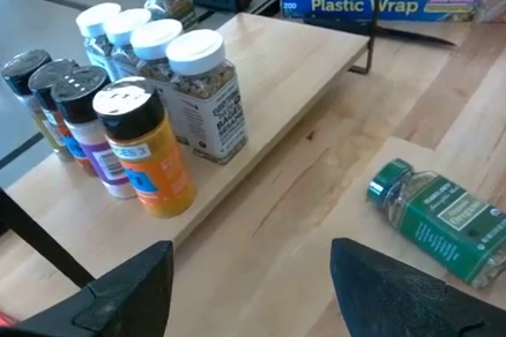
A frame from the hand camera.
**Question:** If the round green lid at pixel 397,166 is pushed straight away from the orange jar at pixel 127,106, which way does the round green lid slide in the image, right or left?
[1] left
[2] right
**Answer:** 2

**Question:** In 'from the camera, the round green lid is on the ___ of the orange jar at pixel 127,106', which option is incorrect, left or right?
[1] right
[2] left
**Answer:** 2

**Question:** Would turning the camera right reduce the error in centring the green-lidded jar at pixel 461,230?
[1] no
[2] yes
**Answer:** 2

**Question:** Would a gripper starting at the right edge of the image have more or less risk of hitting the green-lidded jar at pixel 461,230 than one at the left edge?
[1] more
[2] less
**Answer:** 1

